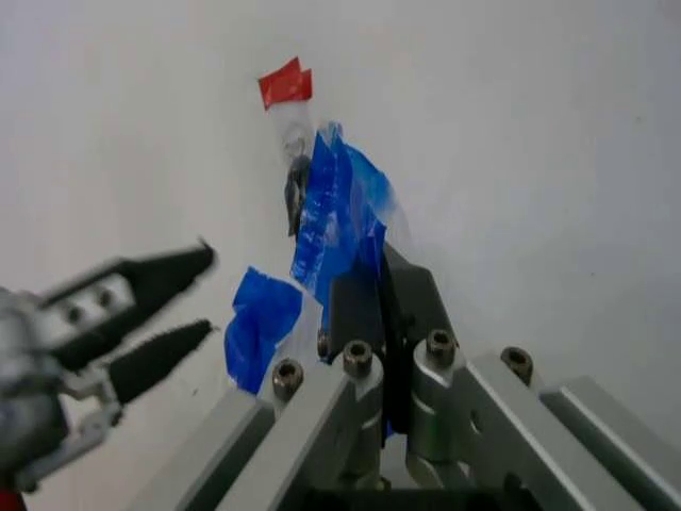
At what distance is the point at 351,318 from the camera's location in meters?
0.11

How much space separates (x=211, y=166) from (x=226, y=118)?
4.8cm

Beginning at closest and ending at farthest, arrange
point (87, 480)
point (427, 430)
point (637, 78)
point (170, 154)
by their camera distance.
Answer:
point (427, 430) → point (637, 78) → point (170, 154) → point (87, 480)

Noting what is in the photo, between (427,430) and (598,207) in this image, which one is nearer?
(427,430)

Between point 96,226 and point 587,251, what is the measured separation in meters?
0.60

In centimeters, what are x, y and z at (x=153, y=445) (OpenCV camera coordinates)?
(-28.5, 22.0, 53.5)

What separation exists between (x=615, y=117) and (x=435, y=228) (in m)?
0.15

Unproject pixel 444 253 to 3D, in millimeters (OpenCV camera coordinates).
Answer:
(103, -3, 332)

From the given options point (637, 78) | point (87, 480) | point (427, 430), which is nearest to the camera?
point (427, 430)

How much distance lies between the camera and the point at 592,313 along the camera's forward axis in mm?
294

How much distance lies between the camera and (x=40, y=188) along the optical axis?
1.707 feet

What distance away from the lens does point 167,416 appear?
51.3cm

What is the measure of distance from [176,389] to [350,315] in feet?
1.55

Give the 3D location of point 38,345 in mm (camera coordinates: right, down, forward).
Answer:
(-101, 22, 116)

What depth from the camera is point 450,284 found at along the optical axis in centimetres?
33.4

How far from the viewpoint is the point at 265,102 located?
371mm

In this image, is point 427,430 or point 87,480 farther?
point 87,480

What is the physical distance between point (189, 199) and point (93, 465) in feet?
1.48

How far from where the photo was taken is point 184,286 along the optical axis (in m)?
0.15

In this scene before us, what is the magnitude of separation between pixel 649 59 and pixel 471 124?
125mm

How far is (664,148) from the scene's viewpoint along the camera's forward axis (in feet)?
0.84

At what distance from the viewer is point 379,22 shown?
31.6cm

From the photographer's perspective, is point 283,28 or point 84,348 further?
point 283,28
